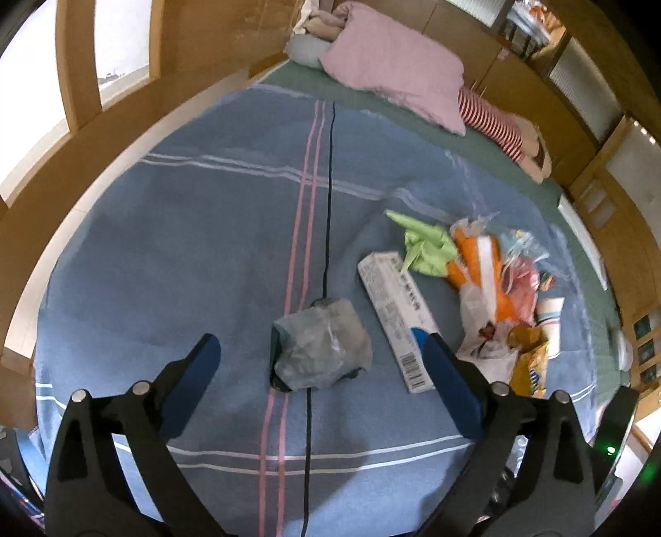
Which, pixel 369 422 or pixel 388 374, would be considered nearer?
pixel 369 422

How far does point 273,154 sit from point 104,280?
256mm

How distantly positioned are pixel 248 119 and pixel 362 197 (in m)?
0.231

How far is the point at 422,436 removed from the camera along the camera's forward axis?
180 millimetres

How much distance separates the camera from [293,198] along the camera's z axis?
0.922ft

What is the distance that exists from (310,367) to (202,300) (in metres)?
0.107

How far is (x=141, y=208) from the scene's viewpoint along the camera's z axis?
21.9 centimetres

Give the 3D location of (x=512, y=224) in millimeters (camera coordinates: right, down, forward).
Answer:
(420, -90, 432)

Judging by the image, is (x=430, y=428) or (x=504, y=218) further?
(x=504, y=218)

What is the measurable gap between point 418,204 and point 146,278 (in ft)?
1.158

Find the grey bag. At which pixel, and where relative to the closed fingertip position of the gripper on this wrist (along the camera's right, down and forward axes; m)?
(320, 347), offset (0.000, 0.017, 0.024)

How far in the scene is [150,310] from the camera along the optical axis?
0.174 m

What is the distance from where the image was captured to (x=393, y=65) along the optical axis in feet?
1.746

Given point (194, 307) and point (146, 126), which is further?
point (146, 126)

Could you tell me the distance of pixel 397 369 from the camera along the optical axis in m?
0.210

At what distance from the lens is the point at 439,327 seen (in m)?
0.245

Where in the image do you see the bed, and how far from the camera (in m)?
(165, 248), 0.206 m

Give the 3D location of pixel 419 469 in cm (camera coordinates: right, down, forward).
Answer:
(9.0, 18.5, 16.1)

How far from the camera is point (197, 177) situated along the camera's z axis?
0.261 metres
